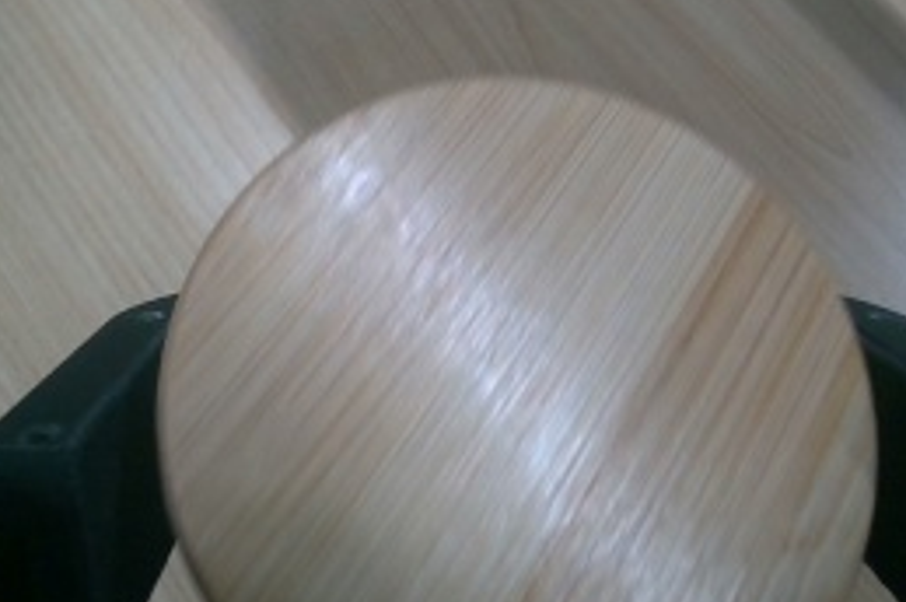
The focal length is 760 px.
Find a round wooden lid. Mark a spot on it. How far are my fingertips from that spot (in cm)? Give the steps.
Where the fingertips would meet: pixel (496, 342), depth ≈ 11.2 cm
Round wooden lid: pixel (515, 435), depth ≈ 6.9 cm
Ahead = object depth - fingertip depth = 6.9 - 11.2 = -4.3 cm
Right of the fingertips ≈ -0.2 cm
Down from the fingertips ≈ 0.5 cm
Distance = sqrt(ahead^2 + right^2 + down^2) = sqrt((-4.3)^2 + (-0.2)^2 + 0.5^2) = 4.3 cm
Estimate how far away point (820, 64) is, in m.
0.288
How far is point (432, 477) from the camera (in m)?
0.067
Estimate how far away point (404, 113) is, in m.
0.080
